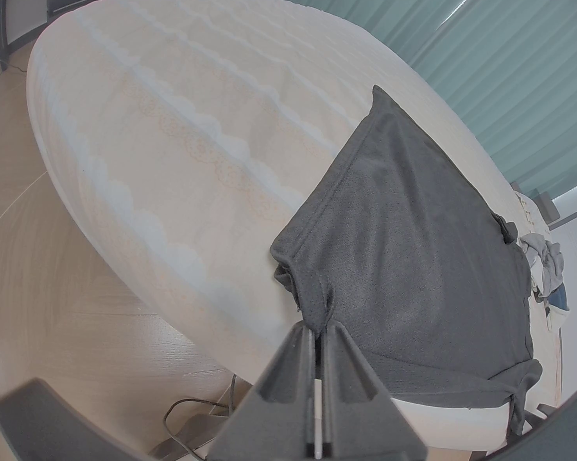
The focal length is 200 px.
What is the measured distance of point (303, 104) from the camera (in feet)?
0.62

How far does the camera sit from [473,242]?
23.0 centimetres

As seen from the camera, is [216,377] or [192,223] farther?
[216,377]

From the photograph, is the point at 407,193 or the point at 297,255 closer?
the point at 297,255

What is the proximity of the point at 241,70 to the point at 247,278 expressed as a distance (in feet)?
0.67

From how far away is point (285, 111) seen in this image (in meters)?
0.17

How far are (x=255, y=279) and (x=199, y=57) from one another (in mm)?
219

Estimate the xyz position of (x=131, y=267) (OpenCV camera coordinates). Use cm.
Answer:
(-9.3, 2.2, 10.4)

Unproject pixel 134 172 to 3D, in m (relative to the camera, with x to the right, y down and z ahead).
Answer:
(-0.094, -0.034, 0.106)

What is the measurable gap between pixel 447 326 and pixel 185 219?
0.23m

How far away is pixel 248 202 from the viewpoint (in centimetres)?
12.6

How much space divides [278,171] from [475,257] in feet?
0.98

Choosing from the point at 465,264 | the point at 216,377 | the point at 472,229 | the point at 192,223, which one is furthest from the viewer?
the point at 216,377

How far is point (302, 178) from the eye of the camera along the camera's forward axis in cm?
15.1

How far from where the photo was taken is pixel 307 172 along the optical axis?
155mm

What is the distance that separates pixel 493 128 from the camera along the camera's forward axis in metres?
0.91

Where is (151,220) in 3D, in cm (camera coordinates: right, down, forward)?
(-7.7, -0.5, 10.4)

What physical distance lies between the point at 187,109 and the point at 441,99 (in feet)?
3.90

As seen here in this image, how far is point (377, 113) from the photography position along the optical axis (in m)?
0.25

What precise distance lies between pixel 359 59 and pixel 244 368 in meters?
0.60

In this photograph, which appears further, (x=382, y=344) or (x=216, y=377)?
(x=216, y=377)

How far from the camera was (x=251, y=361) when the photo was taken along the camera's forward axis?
10.6 cm

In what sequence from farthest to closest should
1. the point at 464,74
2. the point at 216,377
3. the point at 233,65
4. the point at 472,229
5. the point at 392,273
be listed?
the point at 464,74 > the point at 216,377 > the point at 472,229 > the point at 233,65 > the point at 392,273
